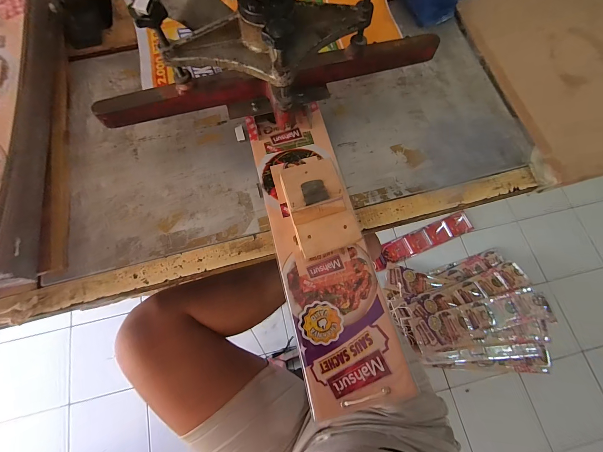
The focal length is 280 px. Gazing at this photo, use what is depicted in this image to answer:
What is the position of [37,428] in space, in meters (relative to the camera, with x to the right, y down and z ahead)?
(-1.185, 0.909, 1.239)

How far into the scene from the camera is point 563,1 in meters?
0.520

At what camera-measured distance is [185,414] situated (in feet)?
1.590

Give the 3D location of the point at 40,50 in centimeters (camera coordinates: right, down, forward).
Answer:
(-42.9, -28.9, 45.4)

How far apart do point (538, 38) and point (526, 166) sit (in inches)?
10.59

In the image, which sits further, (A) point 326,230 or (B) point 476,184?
(B) point 476,184

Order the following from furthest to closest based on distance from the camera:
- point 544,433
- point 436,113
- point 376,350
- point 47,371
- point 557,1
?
point 47,371
point 544,433
point 557,1
point 436,113
point 376,350

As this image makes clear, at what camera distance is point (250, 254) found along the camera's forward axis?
1.301 ft

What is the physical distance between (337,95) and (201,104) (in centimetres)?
22.7

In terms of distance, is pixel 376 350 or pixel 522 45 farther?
pixel 522 45

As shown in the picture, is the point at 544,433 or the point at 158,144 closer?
the point at 158,144

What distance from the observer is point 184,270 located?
38.8cm

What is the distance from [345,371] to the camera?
338 mm

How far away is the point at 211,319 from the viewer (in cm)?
50.6

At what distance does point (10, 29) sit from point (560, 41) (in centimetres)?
92.0

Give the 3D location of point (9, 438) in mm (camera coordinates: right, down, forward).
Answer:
(-1227, 896, 1160)

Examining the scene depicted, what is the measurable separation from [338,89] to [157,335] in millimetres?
521

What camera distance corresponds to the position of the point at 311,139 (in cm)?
44.4

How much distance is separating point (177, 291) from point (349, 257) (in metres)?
0.319

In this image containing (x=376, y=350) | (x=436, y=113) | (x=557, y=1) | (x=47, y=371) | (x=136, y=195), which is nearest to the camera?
(x=376, y=350)

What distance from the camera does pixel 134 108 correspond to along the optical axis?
37.2cm

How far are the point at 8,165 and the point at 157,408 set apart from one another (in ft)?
1.393

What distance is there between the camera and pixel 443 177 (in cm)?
42.4
